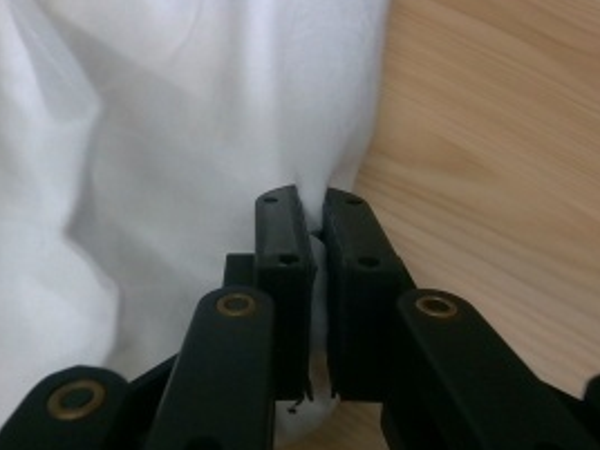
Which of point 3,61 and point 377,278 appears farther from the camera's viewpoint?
point 3,61

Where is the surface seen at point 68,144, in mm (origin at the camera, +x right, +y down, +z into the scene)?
(-62, -22, 125)

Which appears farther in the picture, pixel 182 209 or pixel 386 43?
pixel 386 43

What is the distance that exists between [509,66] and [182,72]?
101 mm

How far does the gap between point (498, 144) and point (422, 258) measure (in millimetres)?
44

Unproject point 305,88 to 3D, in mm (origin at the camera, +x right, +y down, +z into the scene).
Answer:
(1, -38, 135)

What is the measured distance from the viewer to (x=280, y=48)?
0.469 feet

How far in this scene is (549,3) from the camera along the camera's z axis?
16.6cm

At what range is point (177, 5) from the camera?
0.503ft

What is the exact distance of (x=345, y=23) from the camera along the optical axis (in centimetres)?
14.6

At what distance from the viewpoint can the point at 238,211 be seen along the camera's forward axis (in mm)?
119

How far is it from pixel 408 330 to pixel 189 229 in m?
0.06

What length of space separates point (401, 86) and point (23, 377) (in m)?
0.12

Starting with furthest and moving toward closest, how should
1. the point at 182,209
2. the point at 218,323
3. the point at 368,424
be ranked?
the point at 182,209, the point at 368,424, the point at 218,323

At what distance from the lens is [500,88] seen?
0.494ft

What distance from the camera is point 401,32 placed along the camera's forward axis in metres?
0.15

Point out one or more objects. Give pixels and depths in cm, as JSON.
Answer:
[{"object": "cloth", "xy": [63, 164], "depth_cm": 12.1}, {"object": "table", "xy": [572, 164], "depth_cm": 14.4}]

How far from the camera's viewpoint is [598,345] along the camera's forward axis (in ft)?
0.41
